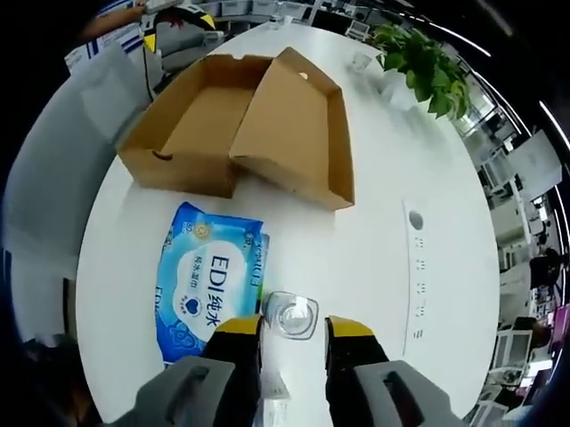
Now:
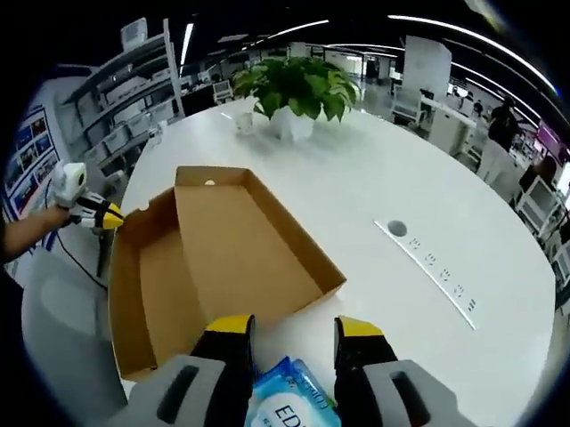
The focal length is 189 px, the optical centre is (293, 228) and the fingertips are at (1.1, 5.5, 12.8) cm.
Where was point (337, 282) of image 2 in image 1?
[346, 196]
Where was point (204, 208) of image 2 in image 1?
[286, 89]
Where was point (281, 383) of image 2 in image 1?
[239, 236]
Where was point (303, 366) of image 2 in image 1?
[265, 242]
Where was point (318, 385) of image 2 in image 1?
[263, 267]
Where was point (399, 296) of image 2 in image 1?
[378, 262]
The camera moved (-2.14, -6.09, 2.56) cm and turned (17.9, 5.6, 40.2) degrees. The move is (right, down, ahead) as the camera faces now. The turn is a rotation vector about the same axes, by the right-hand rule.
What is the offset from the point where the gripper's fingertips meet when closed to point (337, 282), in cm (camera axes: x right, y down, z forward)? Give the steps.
In image 1: (346, 196)
Lens distortion: too large to triangulate
Depth by eye ≈ 22.4 cm
Right of the camera ≈ 5.5 cm
Down from the camera ≈ 6.8 cm
Offset = (right, down, depth) - fingertips = (5.5, 6.8, 22.4) - (1.1, 5.5, 12.8) = (4.4, 1.3, 9.6) cm
Between the fingers? no
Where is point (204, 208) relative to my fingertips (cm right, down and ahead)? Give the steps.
In image 1: (286, 89)
Lens distortion: too large to triangulate
Depth by eye ≈ 28.1 cm
Right of the camera ≈ -14.4 cm
Down from the camera ≈ -3.2 cm
Offset = (right, down, depth) - fingertips = (-14.4, -3.2, 28.1) - (1.1, 5.5, 12.8) = (-15.5, -8.7, 15.3) cm
Between the fingers? no
